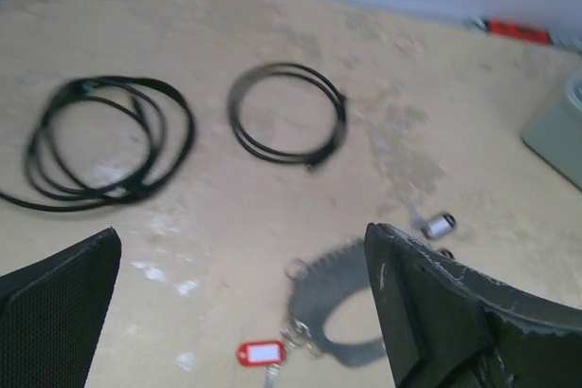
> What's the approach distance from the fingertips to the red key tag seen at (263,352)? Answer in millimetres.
It's 48 mm.
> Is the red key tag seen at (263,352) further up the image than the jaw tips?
No.
